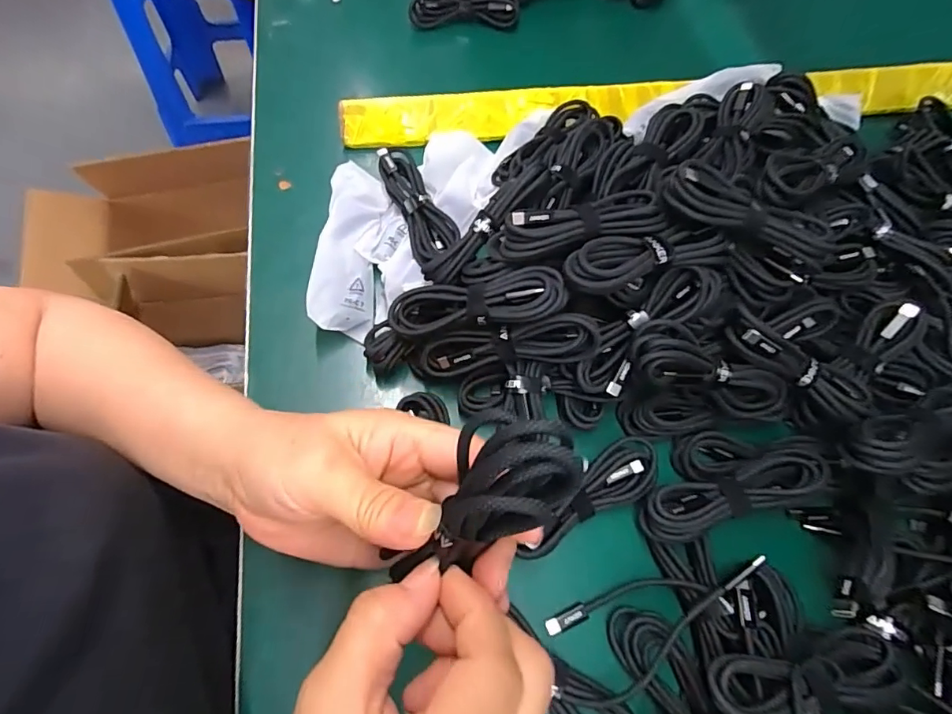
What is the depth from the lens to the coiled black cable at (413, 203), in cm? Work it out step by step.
Edges: (378, 154), (444, 255)
True size across the line of sight ≈ 9.4 cm
Size in the image = √((444 − 378)² + (255 − 154)²) = 121 px
Focal length ≈ 490 px
Depth = focal length × true size / size in the image = 490 × 9.4 / 121 = 38.1 cm
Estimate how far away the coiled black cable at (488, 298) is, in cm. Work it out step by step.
Edges: (386, 320), (567, 287)
True size across the line of sight ≈ 11.5 cm
Size in the image = √((567 − 386)² + (320 − 287)²) = 184 px
Depth = focal length × true size / size in the image = 490 × 11.5 / 184 = 30.6 cm
